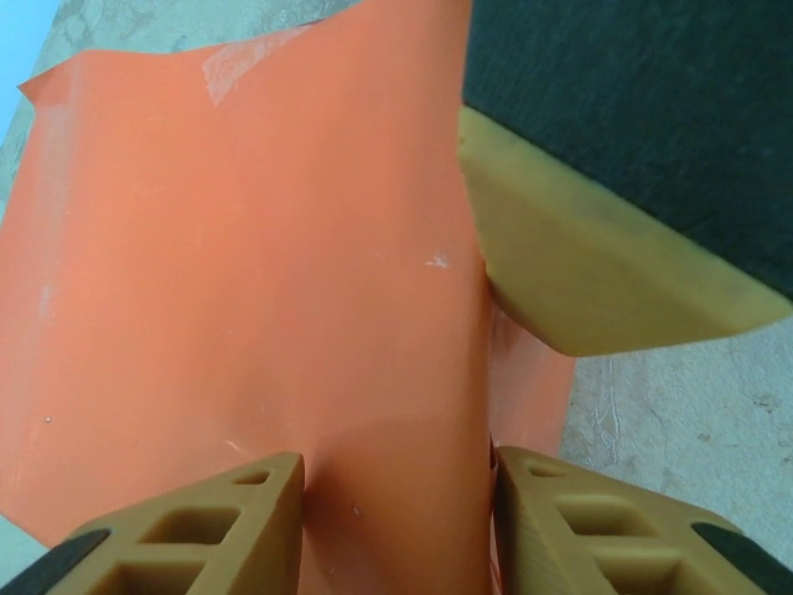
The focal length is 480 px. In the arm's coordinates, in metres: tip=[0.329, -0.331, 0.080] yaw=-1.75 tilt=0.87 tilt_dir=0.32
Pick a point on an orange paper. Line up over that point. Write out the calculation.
Orange paper: pixel (243, 272)
Spot straight below the gripper: (395, 470)
Offset right in the picture ~ -0.033 m
Offset up in the picture ~ 0.043 m
Picture right, in the arm's axes = (cos(yaw), sin(yaw)) = (cos(-1.75), sin(-1.75)) = (-0.178, -0.984)
Picture up, in the arm's axes = (-sin(yaw), cos(yaw)) = (0.984, -0.178)
Move = offset right * picture right + offset up * picture up = -0.033 * (-0.178, -0.984) + 0.043 * (0.984, -0.178) = (0.048, 0.025) m
Goal = tip + move = (0.329, -0.331) + (0.048, 0.025) = (0.377, -0.306) m
Length of the move = sqrt(0.048**2 + 0.025**2) = 0.054 m
Already lined up (within 0.02 m)? 0.054 >= 0.02, so no
